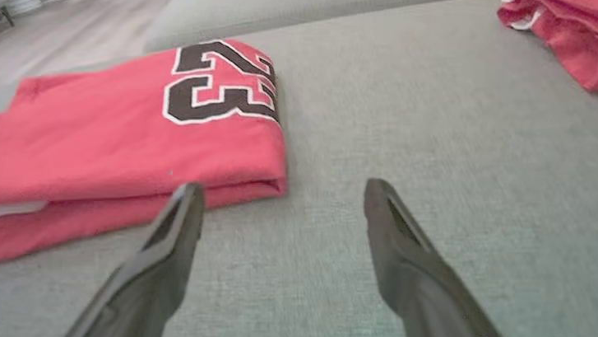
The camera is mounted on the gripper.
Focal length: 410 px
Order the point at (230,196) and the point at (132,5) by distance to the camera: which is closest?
The closer one is the point at (230,196).

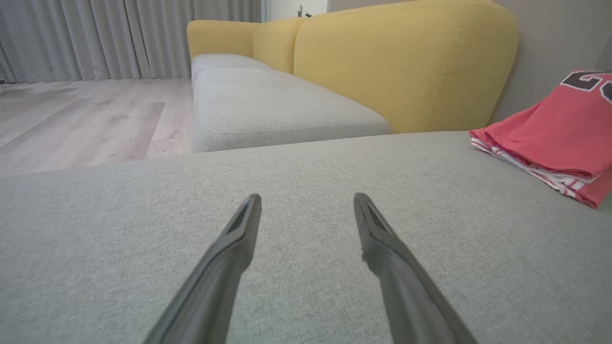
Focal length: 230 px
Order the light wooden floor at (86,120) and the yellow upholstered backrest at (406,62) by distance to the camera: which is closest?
The closer one is the yellow upholstered backrest.

